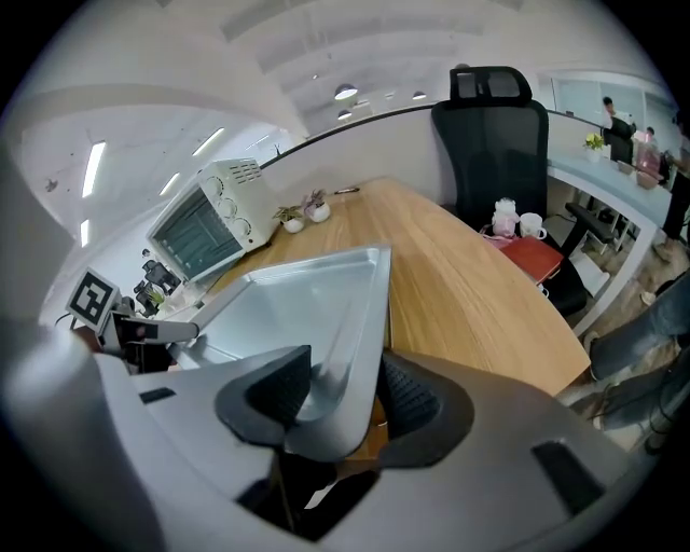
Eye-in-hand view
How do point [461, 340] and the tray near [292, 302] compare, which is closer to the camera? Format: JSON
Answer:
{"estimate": "point [461, 340]"}
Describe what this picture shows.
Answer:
A gripper is positioned at a metal tray on a wooden table, with a toaster oven, small potted plants and an office chair nearby in an office.
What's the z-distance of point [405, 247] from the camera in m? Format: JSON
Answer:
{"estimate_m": 0.227}
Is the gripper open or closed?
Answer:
The gripper is open.
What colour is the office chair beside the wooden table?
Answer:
The office chair is black.
